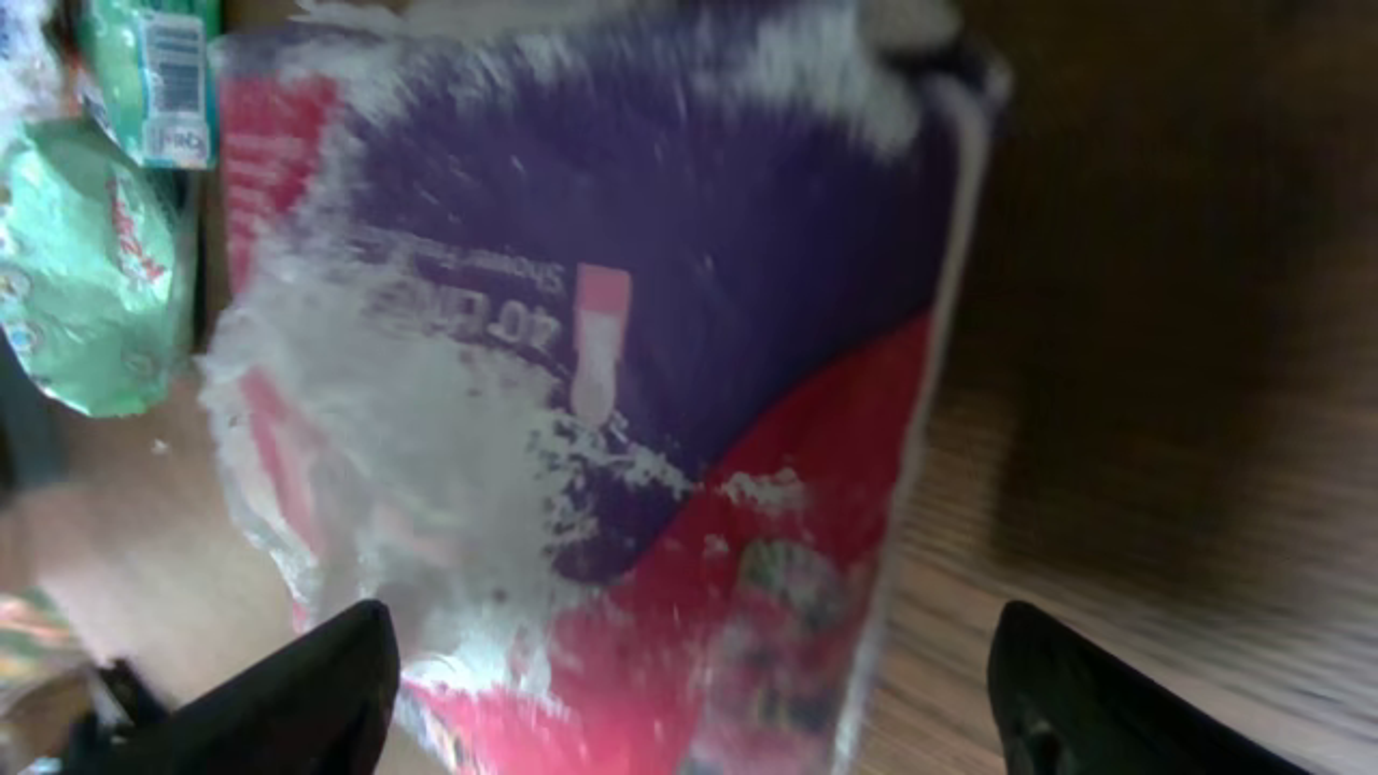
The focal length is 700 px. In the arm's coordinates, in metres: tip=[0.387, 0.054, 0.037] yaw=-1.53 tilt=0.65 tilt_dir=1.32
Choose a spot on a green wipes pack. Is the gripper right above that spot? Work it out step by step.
Green wipes pack: at (108, 356)
Where the gripper would land: (835, 517)
Gap right in the image: about -0.284 m
Gap up in the image: about 0.000 m
Image right, in the arm's axes = (cos(yaw), sin(yaw)) = (cos(-1.53), sin(-1.53)) = (0.041, -0.999)
Image up, in the arm's axes = (-sin(yaw), cos(yaw)) = (0.999, 0.041)
Move = gap right * image right + gap up * image up = -0.284 * (0.041, -0.999) + 0.000 * (0.999, 0.041) = (-0.012, 0.284) m
Goal = tip + move = (0.387, 0.054) + (-0.012, 0.284) = (0.375, 0.338) m
Length of the move = sqrt((-0.012)^2 + 0.284^2) = 0.284 m
Lined up (within 0.02 m)? 0.284 >= 0.02, so no
